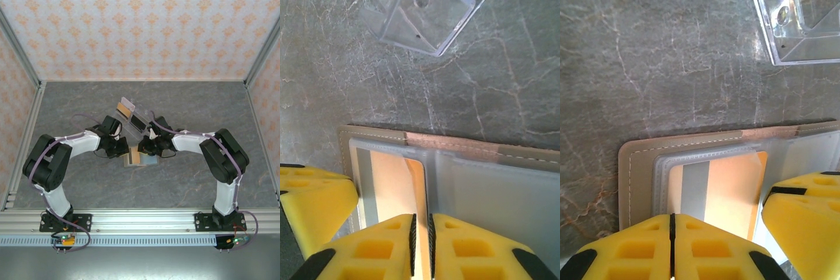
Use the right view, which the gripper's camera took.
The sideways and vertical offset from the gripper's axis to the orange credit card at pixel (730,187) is 1.1 inches right and 0.1 inches up.
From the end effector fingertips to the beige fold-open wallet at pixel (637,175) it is 1.0 inches.
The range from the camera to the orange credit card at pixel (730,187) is 4.4 inches.
